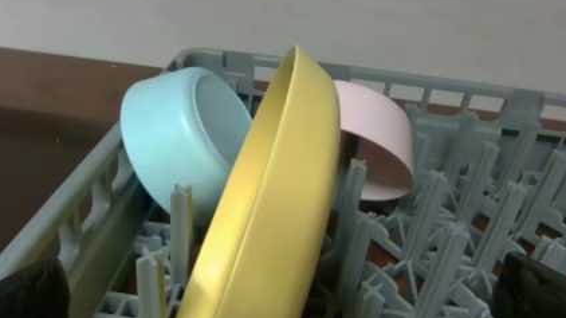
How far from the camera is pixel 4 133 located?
436mm

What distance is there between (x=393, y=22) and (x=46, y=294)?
0.55 meters

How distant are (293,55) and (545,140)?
0.37 metres

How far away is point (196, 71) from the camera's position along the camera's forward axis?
0.31m

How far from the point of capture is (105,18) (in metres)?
0.58

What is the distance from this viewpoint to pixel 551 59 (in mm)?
569

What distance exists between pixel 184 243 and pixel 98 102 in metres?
0.32

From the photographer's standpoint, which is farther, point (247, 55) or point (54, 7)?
point (54, 7)

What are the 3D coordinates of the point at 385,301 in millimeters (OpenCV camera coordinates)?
(71, 98, 308)

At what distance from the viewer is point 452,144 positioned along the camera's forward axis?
44.8 centimetres

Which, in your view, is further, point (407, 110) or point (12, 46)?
point (12, 46)

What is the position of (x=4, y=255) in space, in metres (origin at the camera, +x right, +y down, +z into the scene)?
(-0.120, 0.041, 0.185)

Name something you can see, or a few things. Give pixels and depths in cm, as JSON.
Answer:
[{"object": "plate", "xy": [266, 230], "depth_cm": 11.4}]

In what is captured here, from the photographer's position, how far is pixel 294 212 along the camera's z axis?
0.12 meters

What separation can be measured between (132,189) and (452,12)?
45.3 centimetres

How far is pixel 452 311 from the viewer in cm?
29.9

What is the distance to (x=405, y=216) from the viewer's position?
378 millimetres

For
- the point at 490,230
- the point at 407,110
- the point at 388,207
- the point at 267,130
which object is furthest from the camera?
the point at 407,110
